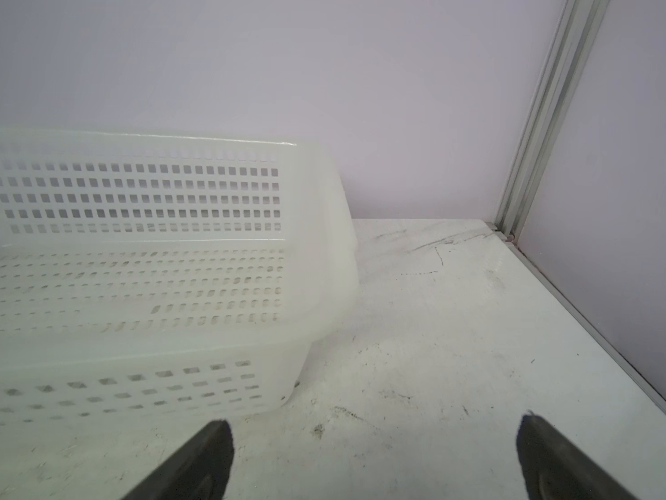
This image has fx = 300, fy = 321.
distance left right from fingers to the white perforated plastic basket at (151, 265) (centimeters)? Roughly is fine. Number only. Use signs: + is right. Answer: -21
how far forward must the claw go to be level with the white perforated plastic basket
(Unit: centimeters) Roughly is fine. Number only. Answer: 20
